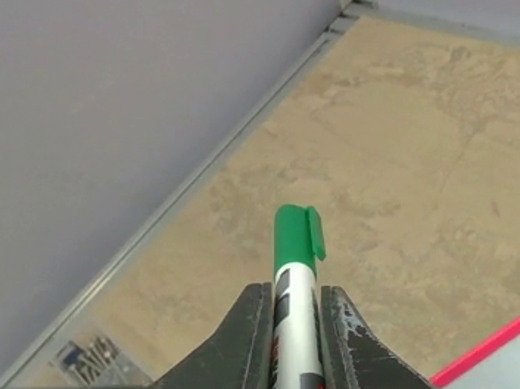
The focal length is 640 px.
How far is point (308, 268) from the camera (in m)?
0.15
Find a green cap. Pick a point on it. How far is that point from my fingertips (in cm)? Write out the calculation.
Where the fingertips would meet: at (299, 306), depth ~ 14.8 cm
Green cap: at (298, 221), depth ~ 17.7 cm
Forward = object depth - fingertip depth = 17.7 - 14.8 = 2.9 cm
Right of the fingertips ~ -0.1 cm
Down from the fingertips ~ -1.8 cm
Distance = sqrt(forward**2 + right**2 + down**2) = sqrt(2.9**2 + (-0.1)**2 + (-1.8)**2) = 3.4 cm
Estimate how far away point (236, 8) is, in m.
0.71
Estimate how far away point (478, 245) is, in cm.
52.6
